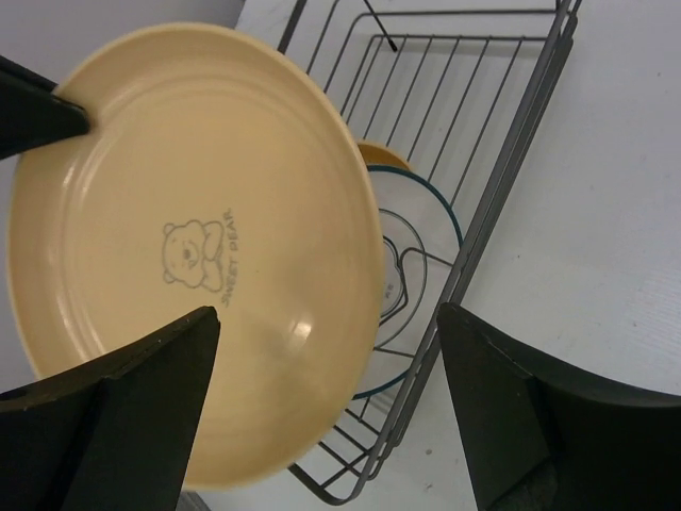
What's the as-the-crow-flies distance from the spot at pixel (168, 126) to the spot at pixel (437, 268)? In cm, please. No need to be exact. around 22 centimetres
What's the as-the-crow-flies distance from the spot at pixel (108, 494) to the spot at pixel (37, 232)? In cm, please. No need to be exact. around 19 centimetres
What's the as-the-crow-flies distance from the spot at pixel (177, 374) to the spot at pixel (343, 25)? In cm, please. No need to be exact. around 51 centimetres
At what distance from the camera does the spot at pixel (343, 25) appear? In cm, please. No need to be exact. around 51 centimetres
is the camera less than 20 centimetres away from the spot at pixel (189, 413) yes
